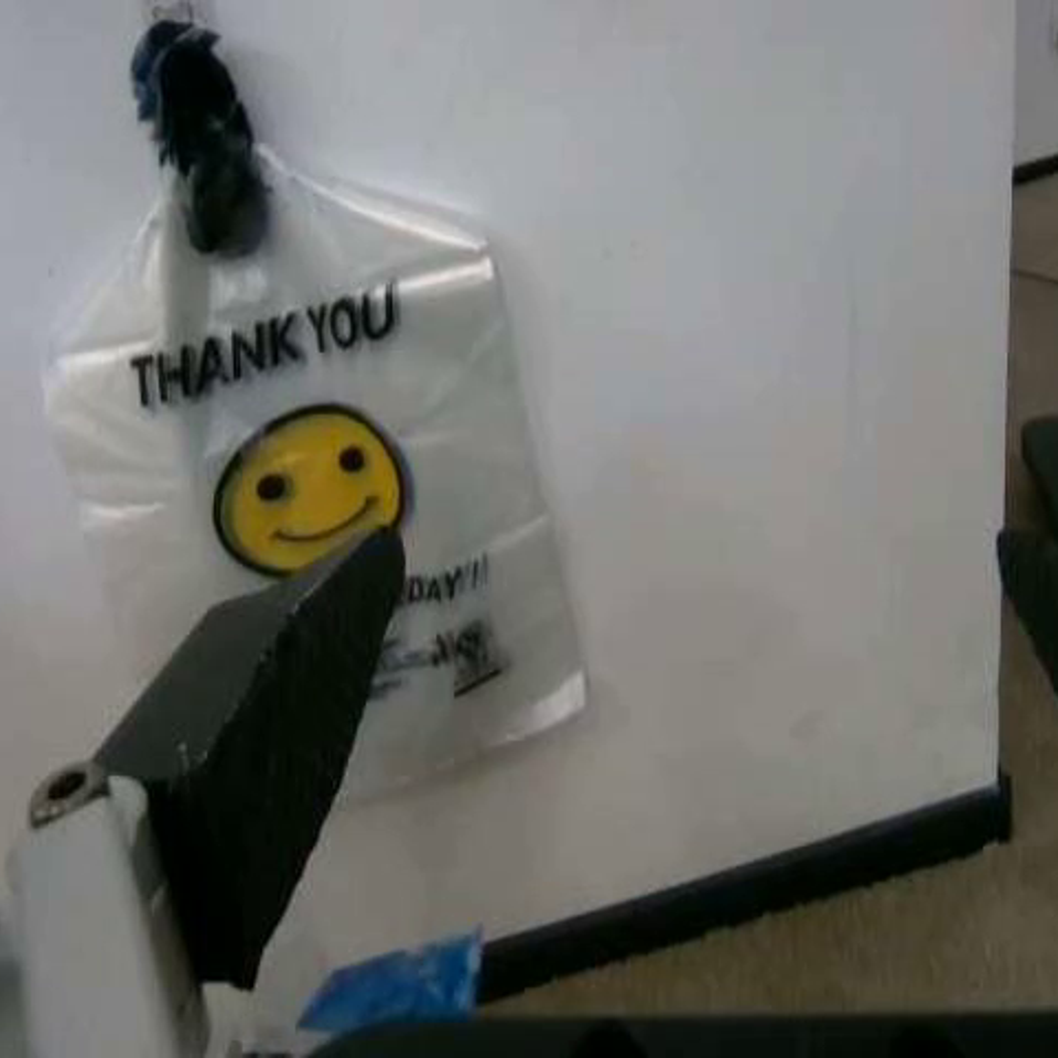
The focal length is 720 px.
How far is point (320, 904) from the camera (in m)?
0.62
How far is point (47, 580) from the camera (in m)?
0.51
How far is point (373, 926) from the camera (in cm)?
63.8
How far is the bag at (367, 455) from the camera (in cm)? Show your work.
Actual size ~ 30.0 cm
Endpoints: (86, 541), (522, 409)
Apparent size = sqrt((522 - 86)**2 + (541 - 409)**2) = 456 px
Distance = focal length * actual size / apparent size = 720 * 30.0 / 456 = 47.4 cm
